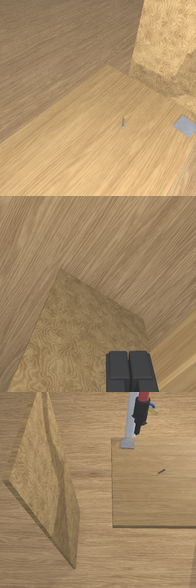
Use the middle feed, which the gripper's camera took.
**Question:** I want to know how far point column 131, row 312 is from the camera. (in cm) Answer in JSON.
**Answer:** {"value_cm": 121.4}

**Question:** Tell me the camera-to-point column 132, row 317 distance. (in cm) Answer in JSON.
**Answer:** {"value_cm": 117.7}

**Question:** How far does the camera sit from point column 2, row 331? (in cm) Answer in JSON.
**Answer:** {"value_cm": 131.8}

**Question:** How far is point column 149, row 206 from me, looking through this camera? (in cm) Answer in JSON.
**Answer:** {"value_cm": 96.3}

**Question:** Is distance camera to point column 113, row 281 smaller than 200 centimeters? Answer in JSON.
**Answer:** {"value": true}

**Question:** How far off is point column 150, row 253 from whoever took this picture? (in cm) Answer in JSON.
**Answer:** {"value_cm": 106.4}

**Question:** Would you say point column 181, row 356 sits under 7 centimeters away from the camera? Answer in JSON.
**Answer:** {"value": false}

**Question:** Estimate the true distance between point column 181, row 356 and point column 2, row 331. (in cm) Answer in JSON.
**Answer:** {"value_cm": 134.5}

